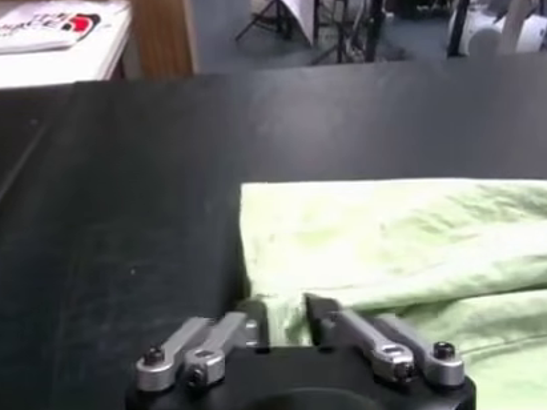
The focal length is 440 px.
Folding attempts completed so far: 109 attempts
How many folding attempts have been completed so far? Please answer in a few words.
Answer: 109 attempts
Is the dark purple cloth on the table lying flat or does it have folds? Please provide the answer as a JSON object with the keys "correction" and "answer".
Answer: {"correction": "The cloth is light green, not dark purple.", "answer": "It has folds."}
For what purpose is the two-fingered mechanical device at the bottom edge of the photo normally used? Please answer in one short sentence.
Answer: It is normally used to grasp and hold objects.
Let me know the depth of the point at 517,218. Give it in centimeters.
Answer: 32.7
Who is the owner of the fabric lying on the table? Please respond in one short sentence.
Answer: The owner of the fabric cannot be determined from the photo.
